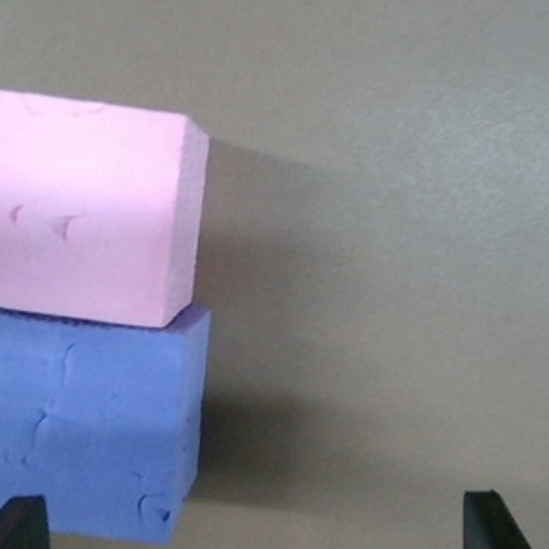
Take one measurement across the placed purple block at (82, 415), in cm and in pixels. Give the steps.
Actual size ≈ 6.1 cm
Opposite edges: (72, 532), (91, 322)
Apparent size = √((91 − 72)² + (532 − 322)²) = 211 px
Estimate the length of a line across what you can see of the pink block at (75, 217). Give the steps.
Actual size ≈ 6.0 cm
Opposite edges: (63, 315), (90, 102)
Apparent size = √((90 − 63)² + (315 − 102)²) = 215 px
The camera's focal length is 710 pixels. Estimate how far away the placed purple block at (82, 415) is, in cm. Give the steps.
Depth = focal length × actual size ÷ apparent size = 710 × 6.1 ÷ 211 = 20.5 cm
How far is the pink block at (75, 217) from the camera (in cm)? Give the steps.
Depth = focal length × actual size ÷ apparent size = 710 × 6.0 ÷ 215 = 19.8 cm
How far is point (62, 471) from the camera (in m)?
0.199
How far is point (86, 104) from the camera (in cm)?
19.4
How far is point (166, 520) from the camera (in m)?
0.201
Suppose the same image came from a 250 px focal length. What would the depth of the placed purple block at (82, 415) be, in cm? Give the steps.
Depth = focal length × actual size ÷ apparent size = 250 × 6.1 ÷ 211 = 7.2 cm
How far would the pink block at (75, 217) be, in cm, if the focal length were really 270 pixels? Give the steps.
Depth = focal length × actual size ÷ apparent size = 270 × 6.0 ÷ 215 = 7.5 cm
